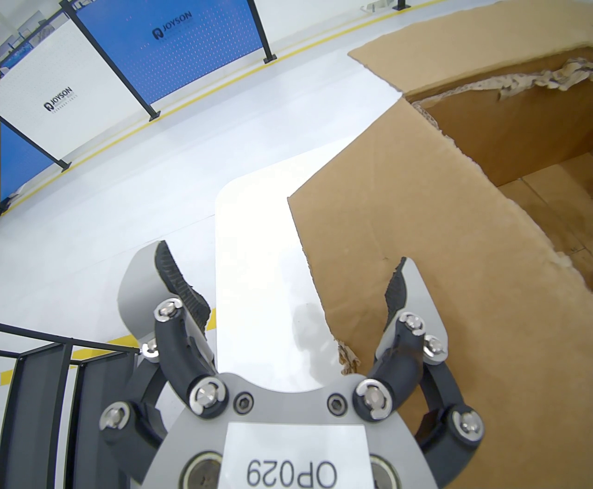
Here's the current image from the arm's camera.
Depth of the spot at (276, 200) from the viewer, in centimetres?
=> Somewhere near 35.6 centimetres.
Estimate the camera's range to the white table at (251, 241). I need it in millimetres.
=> Depth: 334 millimetres.
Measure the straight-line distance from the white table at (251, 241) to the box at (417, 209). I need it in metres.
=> 0.243 metres or so.
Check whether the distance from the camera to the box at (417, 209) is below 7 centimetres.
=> No.
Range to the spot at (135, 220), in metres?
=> The spot at (135, 220) sits about 1.575 metres away.
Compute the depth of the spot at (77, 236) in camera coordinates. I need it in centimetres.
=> The depth is 171.6 centimetres.
